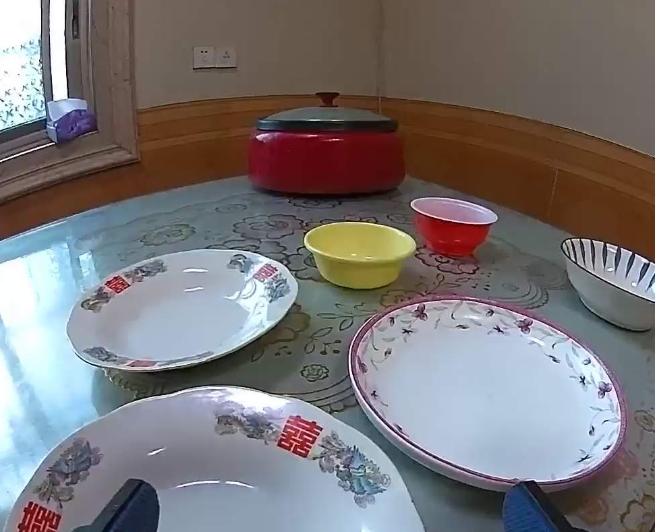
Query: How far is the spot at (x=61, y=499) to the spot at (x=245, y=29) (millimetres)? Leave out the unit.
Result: 1643
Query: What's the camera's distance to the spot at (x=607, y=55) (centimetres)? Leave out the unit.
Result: 102.1
